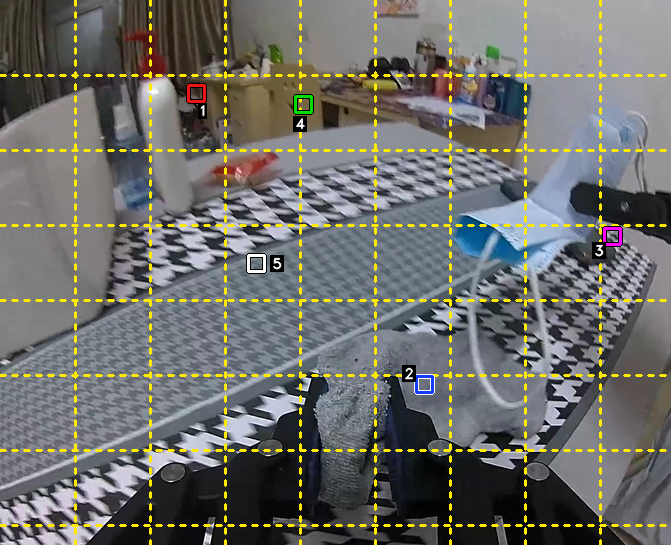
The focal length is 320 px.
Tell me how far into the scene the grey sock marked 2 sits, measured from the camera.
14cm
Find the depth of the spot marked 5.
24cm
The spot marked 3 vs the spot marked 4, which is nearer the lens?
the spot marked 3
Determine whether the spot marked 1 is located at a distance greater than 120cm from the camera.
yes
